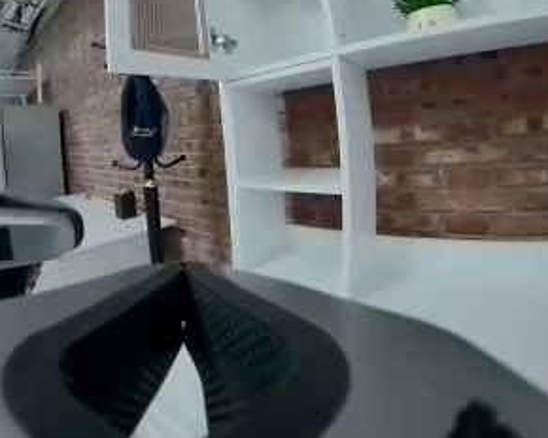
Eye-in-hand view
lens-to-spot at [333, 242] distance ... 85.7 centimeters
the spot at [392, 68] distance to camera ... 70.3 centimeters
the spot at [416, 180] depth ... 78.0 centimeters
